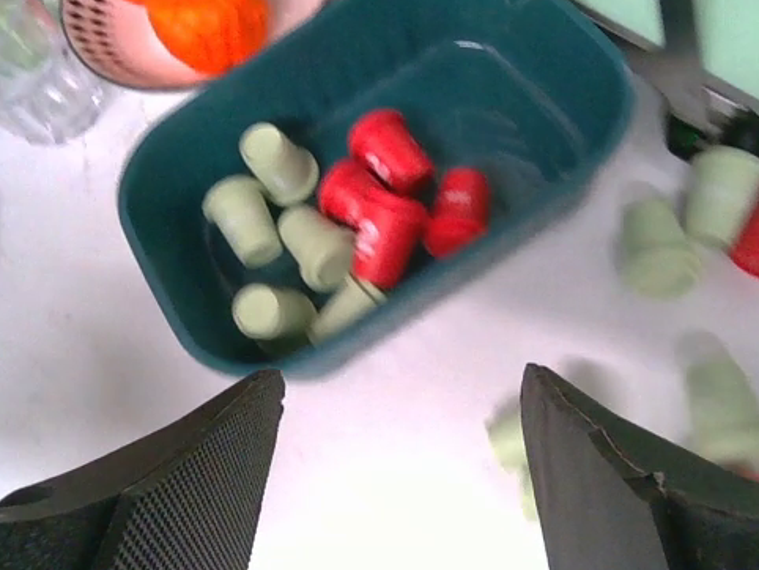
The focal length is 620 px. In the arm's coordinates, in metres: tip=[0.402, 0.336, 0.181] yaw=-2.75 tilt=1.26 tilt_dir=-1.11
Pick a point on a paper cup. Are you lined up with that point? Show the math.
Paper cup: at (233, 205)
Going straight down, the gripper lands at: (463, 472)
Gap right in the image ≈ -0.116 m
Gap up in the image ≈ 0.139 m
Image right, in the arm's axes = (cos(yaw), sin(yaw)) = (cos(-2.75), sin(-2.75)) = (-0.924, -0.382)
Image up, in the arm's axes = (-sin(yaw), cos(yaw)) = (0.382, -0.924)
Move = gap right * image right + gap up * image up = -0.116 * (-0.924, -0.382) + 0.139 * (0.382, -0.924) = (0.160, -0.084) m
Target = tip + move = (0.402, 0.336) + (0.160, -0.084) = (0.562, 0.252) m
Length of the move = sqrt(0.160^2 + (-0.084)^2) = 0.181 m
Lined up (within 0.02 m)? 0.181 >= 0.02, so no
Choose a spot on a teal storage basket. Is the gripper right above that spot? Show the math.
Teal storage basket: at (507, 85)
Going straight down, the gripper lands at: (463, 472)
Gap right in the image ≈ 0.035 m
Gap up in the image ≈ 0.215 m
Image right, in the arm's axes = (cos(yaw), sin(yaw)) = (cos(-2.75), sin(-2.75)) = (-0.924, -0.382)
Image up, in the arm's axes = (-sin(yaw), cos(yaw)) = (0.382, -0.924)
Move = gap right * image right + gap up * image up = 0.035 * (-0.924, -0.382) + 0.215 * (0.382, -0.924) = (0.050, -0.212) m
Target = tip + move = (0.402, 0.336) + (0.050, -0.212) = (0.452, 0.124) m
Length of the move = sqrt(0.050^2 + (-0.212)^2) = 0.218 m
Lined up (within 0.02 m)? 0.218 >= 0.02, so no
